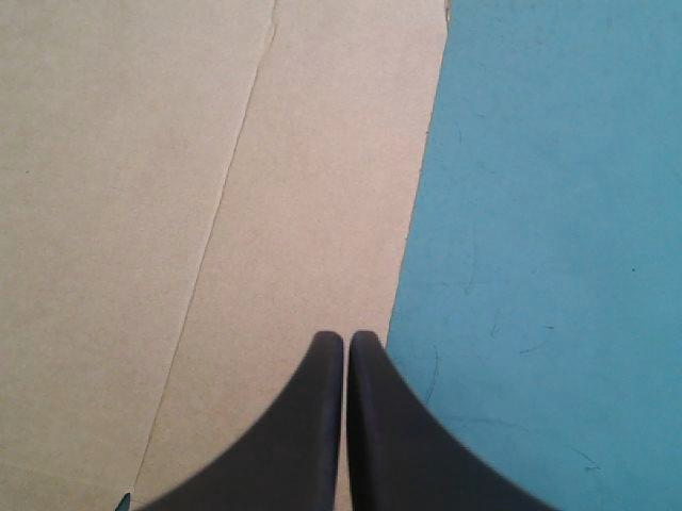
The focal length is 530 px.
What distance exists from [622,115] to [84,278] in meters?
0.292

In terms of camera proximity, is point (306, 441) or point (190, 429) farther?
point (190, 429)

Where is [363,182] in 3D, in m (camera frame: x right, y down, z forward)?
(0.013, -0.025, 0.275)

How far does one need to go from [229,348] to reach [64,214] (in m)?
0.109

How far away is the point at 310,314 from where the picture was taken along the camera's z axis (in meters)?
0.257

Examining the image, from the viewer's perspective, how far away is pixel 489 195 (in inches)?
10.80

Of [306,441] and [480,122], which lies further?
[480,122]

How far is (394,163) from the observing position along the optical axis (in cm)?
27.8

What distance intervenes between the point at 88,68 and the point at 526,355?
0.273 metres

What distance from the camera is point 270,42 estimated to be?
0.295 metres

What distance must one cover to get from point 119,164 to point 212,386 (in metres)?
0.124

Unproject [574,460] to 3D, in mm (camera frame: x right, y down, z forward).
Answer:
(107, 105, 243)

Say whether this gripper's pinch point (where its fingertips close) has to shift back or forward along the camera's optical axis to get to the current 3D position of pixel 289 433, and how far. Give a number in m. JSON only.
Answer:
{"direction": "back", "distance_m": 0.045}

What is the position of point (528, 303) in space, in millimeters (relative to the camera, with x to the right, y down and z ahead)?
(93, 36, 260)

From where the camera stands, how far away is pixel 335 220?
270 millimetres

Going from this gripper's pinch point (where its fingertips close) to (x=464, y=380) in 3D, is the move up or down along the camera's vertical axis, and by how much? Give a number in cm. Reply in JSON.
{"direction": "down", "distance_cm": 3.9}

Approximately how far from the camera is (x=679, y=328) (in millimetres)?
258

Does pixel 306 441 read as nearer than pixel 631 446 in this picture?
Yes

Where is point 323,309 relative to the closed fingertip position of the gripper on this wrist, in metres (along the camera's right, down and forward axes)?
(-0.009, 0.006, 0.136)

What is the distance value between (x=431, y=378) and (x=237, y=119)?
6.54 inches

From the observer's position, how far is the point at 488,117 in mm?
285

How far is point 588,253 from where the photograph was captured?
267 mm

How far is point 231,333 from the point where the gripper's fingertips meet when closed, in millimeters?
144

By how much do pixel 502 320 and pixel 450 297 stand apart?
0.089ft

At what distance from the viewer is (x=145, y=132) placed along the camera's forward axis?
0.920 feet
